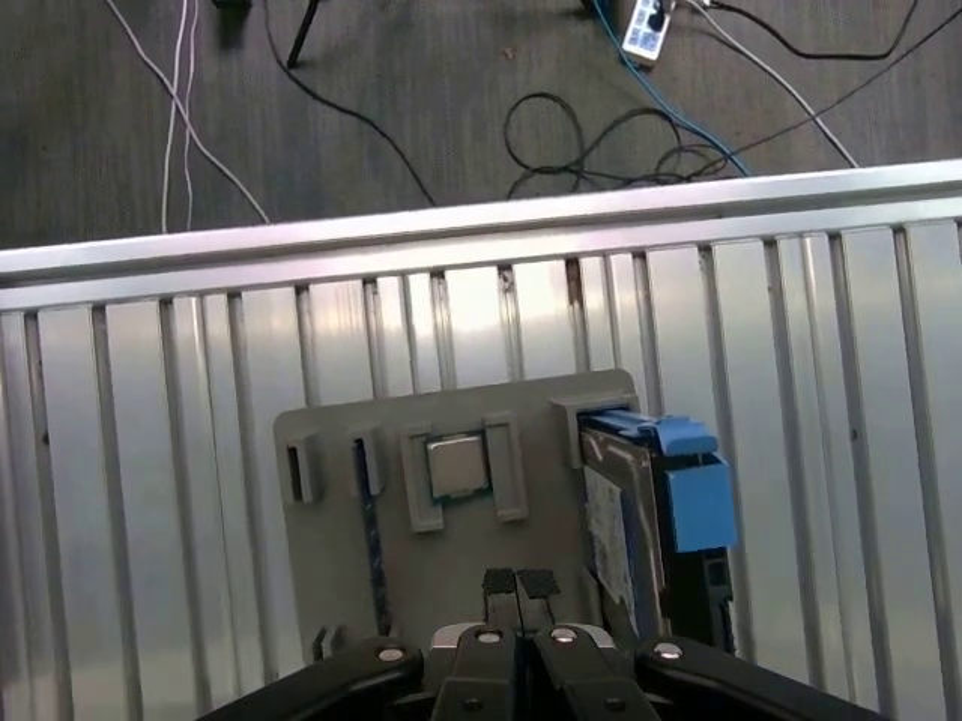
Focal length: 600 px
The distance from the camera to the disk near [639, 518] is 21.2 cm.
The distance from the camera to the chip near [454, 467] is 33.1 cm.
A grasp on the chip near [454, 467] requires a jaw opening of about 3.2 cm.
